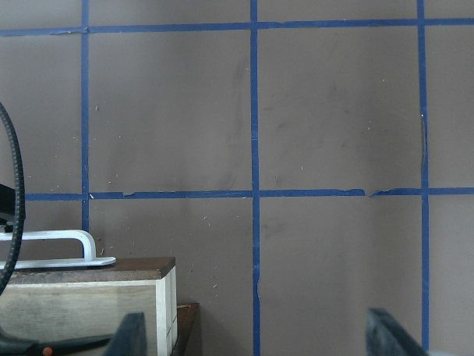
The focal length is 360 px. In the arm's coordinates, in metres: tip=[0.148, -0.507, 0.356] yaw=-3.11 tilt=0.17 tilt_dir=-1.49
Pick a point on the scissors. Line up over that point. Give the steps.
Scissors: pixel (1, 354)
Spot straight below the gripper: (239, 245)
Offset right in the picture ≈ -0.224 m
Offset up in the picture ≈ -0.078 m
Picture right, in the arm's axes = (cos(yaw), sin(yaw)) = (cos(-3.11), sin(-3.11)) = (-1.000, -0.032)
Picture up, in the arm's axes = (-sin(yaw), cos(yaw)) = (0.032, -1.000)
Move = offset right · picture right + offset up · picture up = -0.224 · (-1.000, -0.032) + (-0.078) · (0.032, -1.000) = (0.222, 0.085) m
Goal = tip + move = (0.148, -0.507) + (0.222, 0.085) = (0.370, -0.422) m
Length of the move = √(0.222² + 0.085²) = 0.238 m
Already lined up (within 0.02 m)? 0.238 ≥ 0.02, so no
